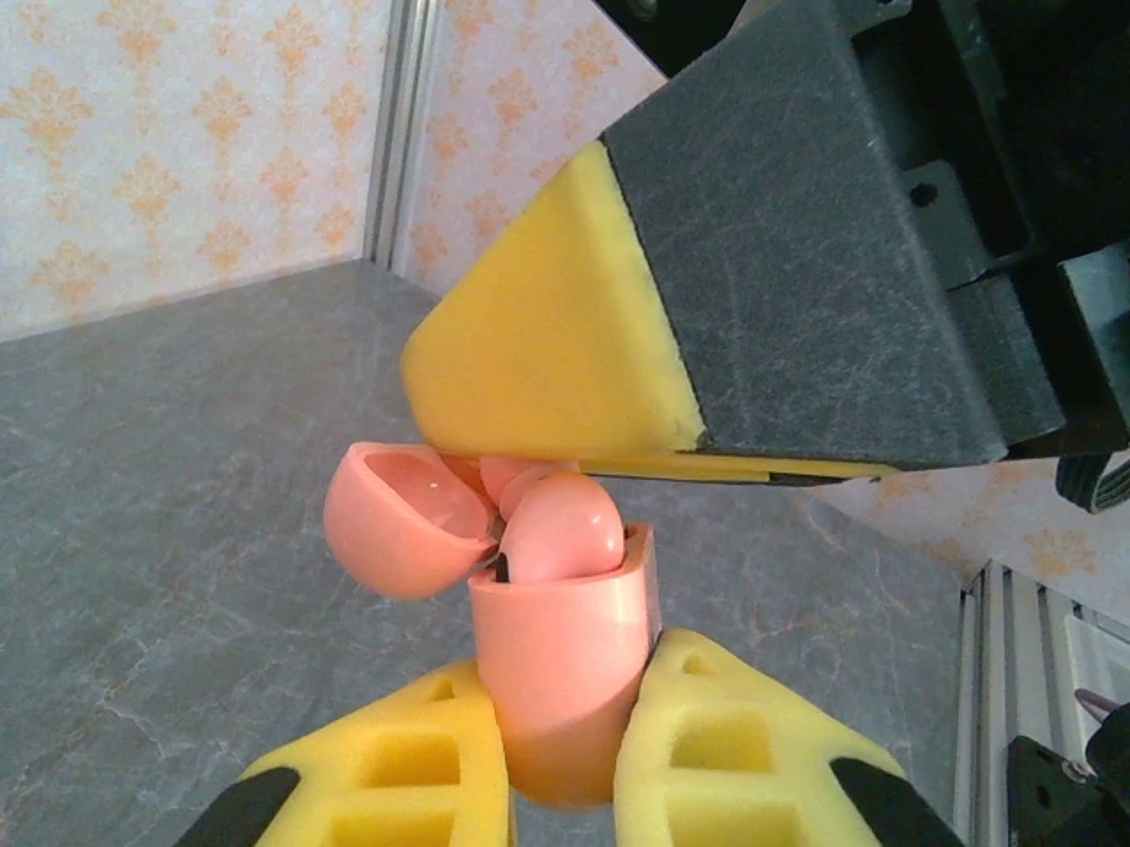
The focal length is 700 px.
Check whether the width of the coral-pink charging case at (x=406, y=524) is under 50 mm. (yes/no) Answer: Yes.
From the camera, how far is the coral-pink charging case at (x=406, y=524)? Answer in millimetres. Reply in plain English. Answer: The coral-pink charging case at (x=406, y=524) sits 78 mm from the camera.
